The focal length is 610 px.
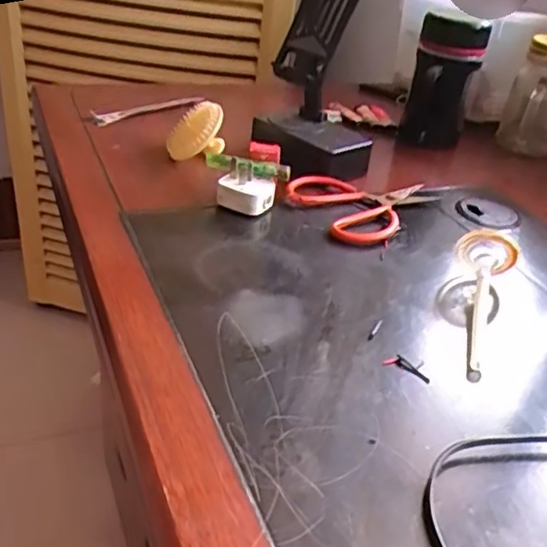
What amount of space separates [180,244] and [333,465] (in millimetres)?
225

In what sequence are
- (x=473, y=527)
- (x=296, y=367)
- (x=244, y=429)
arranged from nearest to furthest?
1. (x=473, y=527)
2. (x=244, y=429)
3. (x=296, y=367)

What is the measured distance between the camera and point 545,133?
2.417 feet

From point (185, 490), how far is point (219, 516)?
0.074 ft

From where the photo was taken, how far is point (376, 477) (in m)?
0.320

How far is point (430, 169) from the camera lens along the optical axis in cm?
75.0

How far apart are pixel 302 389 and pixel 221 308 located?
3.55 inches

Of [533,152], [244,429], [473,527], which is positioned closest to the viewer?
[473,527]

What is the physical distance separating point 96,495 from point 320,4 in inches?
40.38

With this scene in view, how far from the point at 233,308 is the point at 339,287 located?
3.49 inches

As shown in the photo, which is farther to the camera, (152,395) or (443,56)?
(443,56)

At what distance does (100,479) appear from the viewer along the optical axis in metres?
1.220

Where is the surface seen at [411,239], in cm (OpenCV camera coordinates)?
(12.1, -3.0, 54.1)

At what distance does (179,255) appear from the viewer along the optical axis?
1.535 ft

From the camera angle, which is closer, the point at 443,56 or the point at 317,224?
the point at 317,224

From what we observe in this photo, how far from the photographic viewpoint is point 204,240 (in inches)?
19.68

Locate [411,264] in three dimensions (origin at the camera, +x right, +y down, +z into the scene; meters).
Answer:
(0.114, -0.007, 0.510)

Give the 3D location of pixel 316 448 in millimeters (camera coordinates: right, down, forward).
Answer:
(24, 95, 333)

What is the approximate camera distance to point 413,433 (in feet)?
1.147

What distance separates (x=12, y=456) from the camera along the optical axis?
1214mm

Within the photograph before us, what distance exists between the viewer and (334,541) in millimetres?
287

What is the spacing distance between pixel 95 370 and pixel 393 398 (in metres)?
0.952
